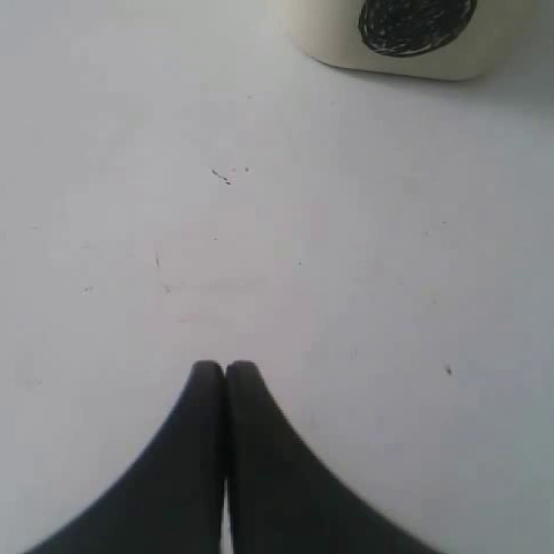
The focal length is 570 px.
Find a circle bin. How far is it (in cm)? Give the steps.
Location: (414, 35)
Edges: (294, 40), (517, 40)
Size in the image = 517 − 294 = 223 px
Actual size ≈ 14.7 cm
Distance from the camera = focal length × actual size / size in the image = 570 × 14.7 / 223 = 37.6 cm
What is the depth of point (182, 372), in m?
0.24
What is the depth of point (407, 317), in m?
0.27
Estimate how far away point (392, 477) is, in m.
0.22
